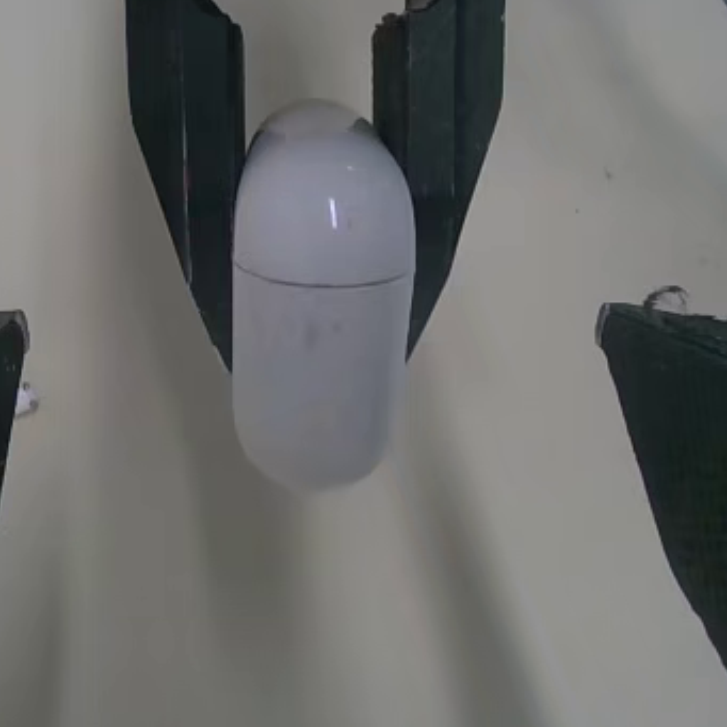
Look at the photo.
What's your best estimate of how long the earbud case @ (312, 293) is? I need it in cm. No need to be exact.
5 centimetres or so.
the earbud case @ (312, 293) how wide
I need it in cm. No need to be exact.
2 centimetres
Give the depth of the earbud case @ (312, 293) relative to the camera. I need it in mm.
Approximately 92 millimetres.
